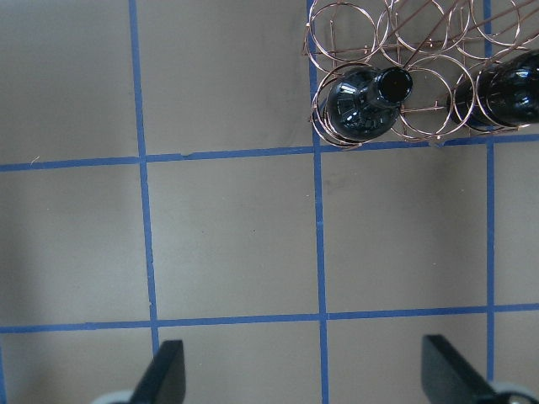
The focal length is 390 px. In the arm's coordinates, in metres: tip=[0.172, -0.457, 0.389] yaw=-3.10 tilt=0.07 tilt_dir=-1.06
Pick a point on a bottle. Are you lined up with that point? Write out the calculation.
Bottle: at (350, 98)
Spot straight below the gripper: (290, 235)
Gap right in the image: about 0.057 m
Gap up in the image: about 0.148 m
Image right, in the arm's axes = (cos(yaw), sin(yaw)) = (cos(-3.10), sin(-3.10)) = (-0.999, -0.042)
Image up, in the arm's axes = (-sin(yaw), cos(yaw)) = (0.042, -0.999)
Move = gap right * image right + gap up * image up = 0.057 * (-0.999, -0.042) + 0.148 * (0.042, -0.999) = (-0.051, -0.150) m
New position = tip + move = (0.172, -0.457) + (-0.051, -0.150) = (0.121, -0.607) m
Length of the move = sqrt((-0.051)^2 + (-0.150)^2) = 0.158 m
Lined up (within 0.02 m)? 0.158 >= 0.02, so no
